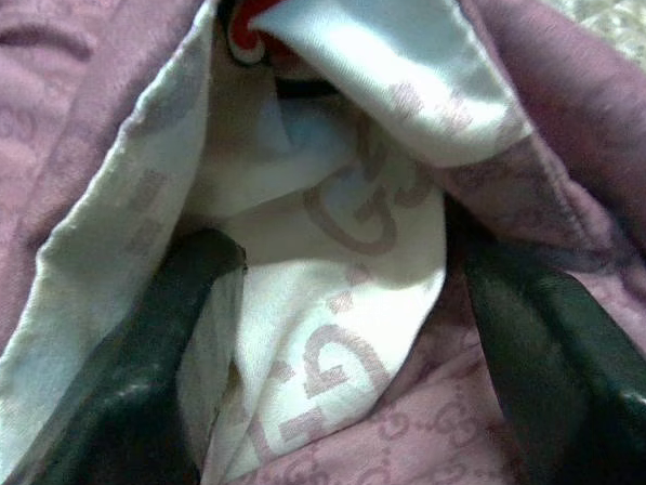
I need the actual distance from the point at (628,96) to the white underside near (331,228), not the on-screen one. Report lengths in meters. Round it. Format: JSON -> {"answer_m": 0.06}
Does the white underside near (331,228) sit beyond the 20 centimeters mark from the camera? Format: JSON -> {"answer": false}
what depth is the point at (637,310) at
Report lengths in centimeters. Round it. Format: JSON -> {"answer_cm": 9}
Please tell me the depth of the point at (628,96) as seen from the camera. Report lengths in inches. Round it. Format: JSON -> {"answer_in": 3}
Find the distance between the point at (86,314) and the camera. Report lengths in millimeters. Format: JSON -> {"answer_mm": 64}
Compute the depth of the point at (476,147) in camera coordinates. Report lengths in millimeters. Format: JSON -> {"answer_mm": 73}
